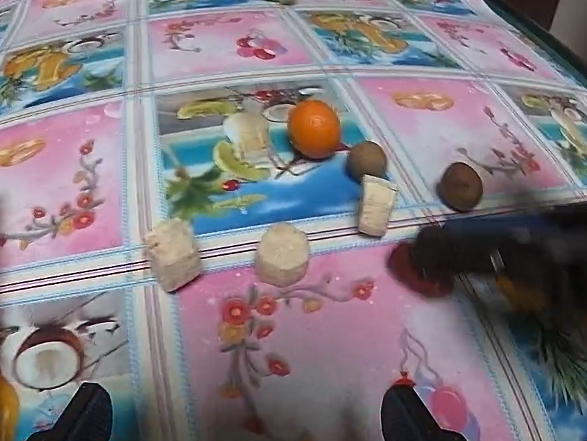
Could you tell me the width of the orange fruit at 314,122 in centimeters? Just the number.
2.8
What is the distance between the camera and the orange fruit at 314,122 in centimeters? Just the number.
21.1
